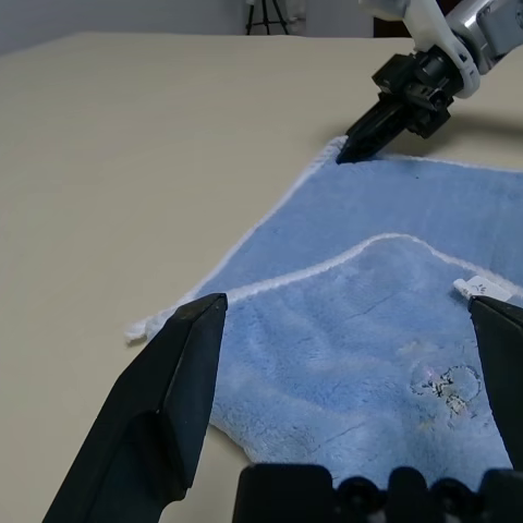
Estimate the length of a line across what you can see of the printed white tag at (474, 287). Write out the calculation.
Physical span ≈ 3.0 cm
Edge pixels: (453, 285), (505, 290)
Apparent span = √((505 - 453)² + (290 - 285)²) = 52 px
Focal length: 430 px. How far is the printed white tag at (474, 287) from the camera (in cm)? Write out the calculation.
Distance from the camera = focal length × physical span / apparent span = 430 × 3.0 / 52 = 24.8 cm
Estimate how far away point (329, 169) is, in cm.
37.8
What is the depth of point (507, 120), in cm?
44.4
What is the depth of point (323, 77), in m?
0.600
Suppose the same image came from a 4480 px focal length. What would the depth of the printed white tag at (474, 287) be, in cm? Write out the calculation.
Distance from the camera = focal length × physical span / apparent span = 4480 × 3.0 / 52 = 258.5 cm
